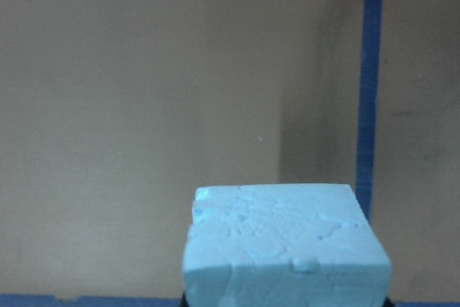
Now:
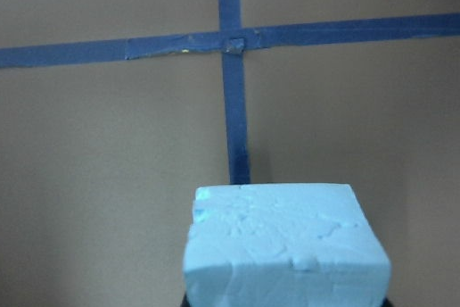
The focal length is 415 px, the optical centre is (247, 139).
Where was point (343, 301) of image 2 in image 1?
moved
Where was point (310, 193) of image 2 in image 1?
moved
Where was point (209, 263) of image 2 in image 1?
moved
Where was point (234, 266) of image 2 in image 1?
moved
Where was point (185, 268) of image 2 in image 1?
moved
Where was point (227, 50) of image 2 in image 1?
out of view
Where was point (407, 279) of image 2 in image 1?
[83, 116]
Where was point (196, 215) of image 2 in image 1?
moved
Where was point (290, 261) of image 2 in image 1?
moved
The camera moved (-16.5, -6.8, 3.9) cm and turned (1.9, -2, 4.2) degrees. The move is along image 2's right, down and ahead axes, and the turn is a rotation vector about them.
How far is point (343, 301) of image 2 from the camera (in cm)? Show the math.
Same point in image 1: it moved, so can't triangulate
Estimated depth ≈ 11.8 cm
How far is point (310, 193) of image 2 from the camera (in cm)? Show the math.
Same point in image 1: it moved, so can't triangulate
Estimated depth ≈ 15.6 cm
